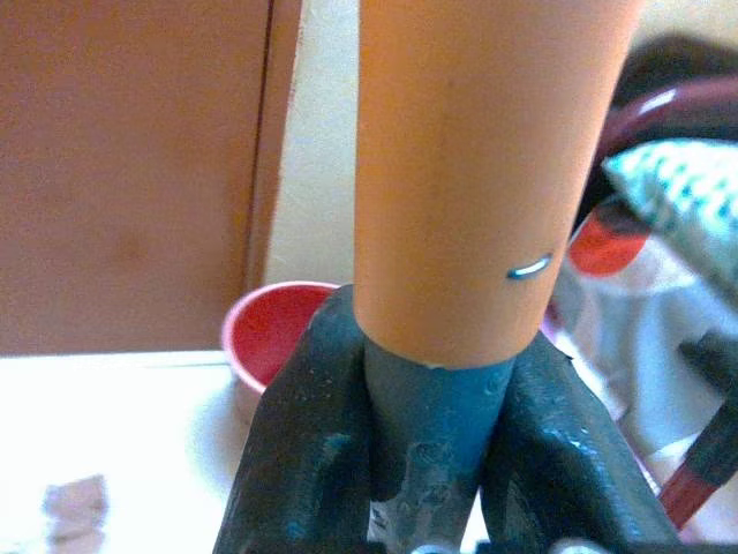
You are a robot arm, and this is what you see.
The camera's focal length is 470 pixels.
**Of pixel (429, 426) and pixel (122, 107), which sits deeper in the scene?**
pixel (122, 107)

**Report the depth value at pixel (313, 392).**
0.062 m

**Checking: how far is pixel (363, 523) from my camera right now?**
0.065 m

